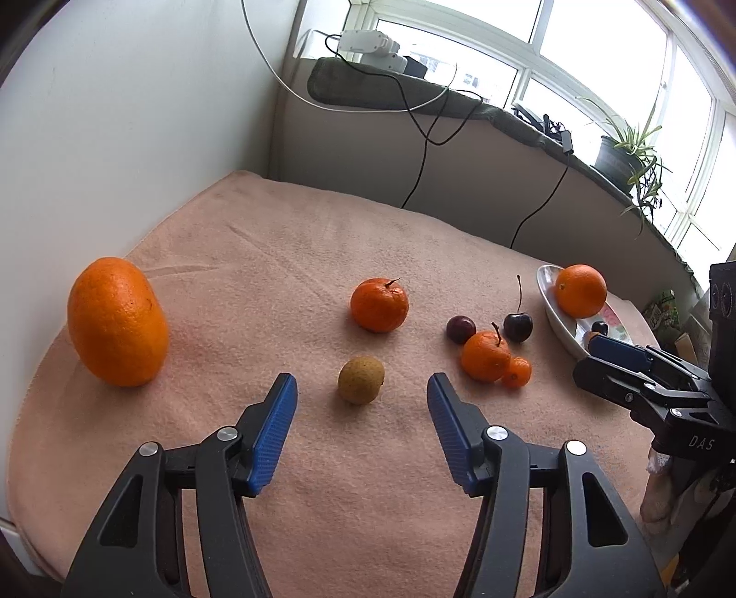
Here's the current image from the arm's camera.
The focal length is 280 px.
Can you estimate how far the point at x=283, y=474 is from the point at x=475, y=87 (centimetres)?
I'd say 139.3cm.

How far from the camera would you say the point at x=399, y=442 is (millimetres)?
Maybe 144mm.

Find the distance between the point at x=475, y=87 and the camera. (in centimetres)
Maybe 88.3cm.

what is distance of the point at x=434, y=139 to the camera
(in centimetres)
Its depth is about 40.5cm.

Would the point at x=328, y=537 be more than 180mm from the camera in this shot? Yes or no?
no

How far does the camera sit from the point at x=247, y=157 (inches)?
About 14.5in from the camera.

